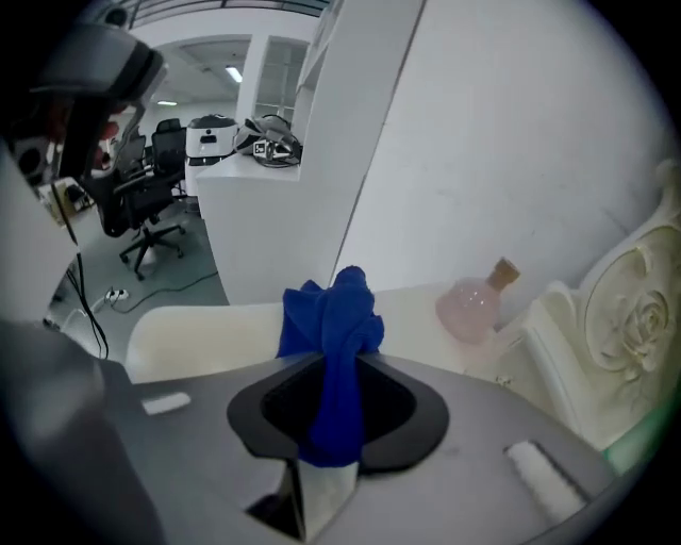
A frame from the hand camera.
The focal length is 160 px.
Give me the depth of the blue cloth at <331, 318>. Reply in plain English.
The depth of the blue cloth at <331, 318> is 0.112 meters.
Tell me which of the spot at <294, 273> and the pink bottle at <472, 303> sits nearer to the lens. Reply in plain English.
Comparing the spot at <294, 273> and the pink bottle at <472, 303>, the smaller distance from the camera belongs to the pink bottle at <472, 303>.
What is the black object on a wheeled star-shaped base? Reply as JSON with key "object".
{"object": "office chair"}
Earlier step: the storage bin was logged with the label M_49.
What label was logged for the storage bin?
The storage bin was logged with the label M_49.
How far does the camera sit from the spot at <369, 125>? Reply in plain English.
The distance from the camera to the spot at <369, 125> is 0.432 meters.
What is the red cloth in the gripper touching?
The cloth is blue, not red.
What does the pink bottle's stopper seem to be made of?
Cork or wood
